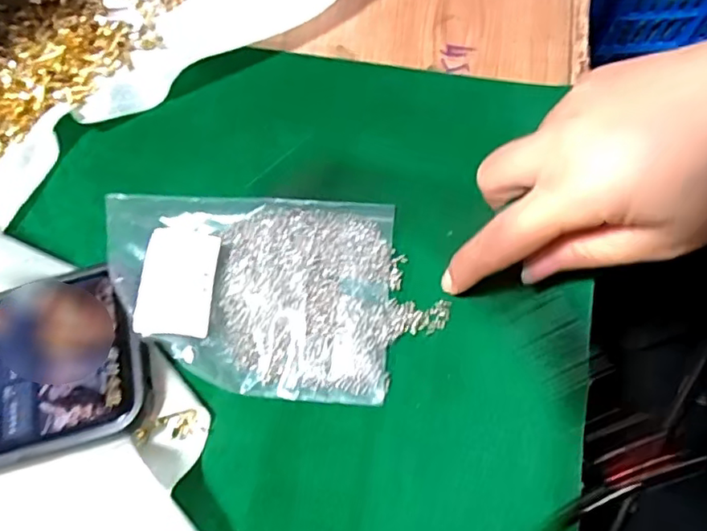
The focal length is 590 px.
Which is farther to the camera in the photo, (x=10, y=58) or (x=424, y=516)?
(x=10, y=58)

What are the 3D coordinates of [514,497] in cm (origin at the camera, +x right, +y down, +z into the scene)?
(6.6, 9.4, 24.2)

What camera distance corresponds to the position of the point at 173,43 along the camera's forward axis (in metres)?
0.328

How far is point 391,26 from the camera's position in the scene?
328 millimetres

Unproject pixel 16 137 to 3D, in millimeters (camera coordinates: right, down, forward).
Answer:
(-176, -67, 310)

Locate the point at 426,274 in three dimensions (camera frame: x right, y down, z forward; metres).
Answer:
(0.034, 0.004, 0.277)

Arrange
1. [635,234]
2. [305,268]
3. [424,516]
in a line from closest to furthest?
[635,234] → [424,516] → [305,268]

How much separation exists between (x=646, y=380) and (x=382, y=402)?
0.144 metres

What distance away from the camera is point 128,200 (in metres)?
0.284

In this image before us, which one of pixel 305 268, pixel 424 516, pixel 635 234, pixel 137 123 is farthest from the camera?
pixel 137 123

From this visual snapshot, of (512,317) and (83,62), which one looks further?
(83,62)

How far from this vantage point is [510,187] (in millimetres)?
244

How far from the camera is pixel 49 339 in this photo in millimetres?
259

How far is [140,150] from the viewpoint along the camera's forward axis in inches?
11.99

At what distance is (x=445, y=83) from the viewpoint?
12.39 inches

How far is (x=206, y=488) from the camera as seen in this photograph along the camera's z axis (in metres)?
0.249

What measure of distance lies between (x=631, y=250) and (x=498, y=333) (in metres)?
0.067

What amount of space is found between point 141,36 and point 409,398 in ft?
0.804

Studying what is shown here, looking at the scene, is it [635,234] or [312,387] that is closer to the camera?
[635,234]

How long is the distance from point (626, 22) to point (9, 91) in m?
0.718

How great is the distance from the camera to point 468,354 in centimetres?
26.3

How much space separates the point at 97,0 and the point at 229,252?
0.181 m
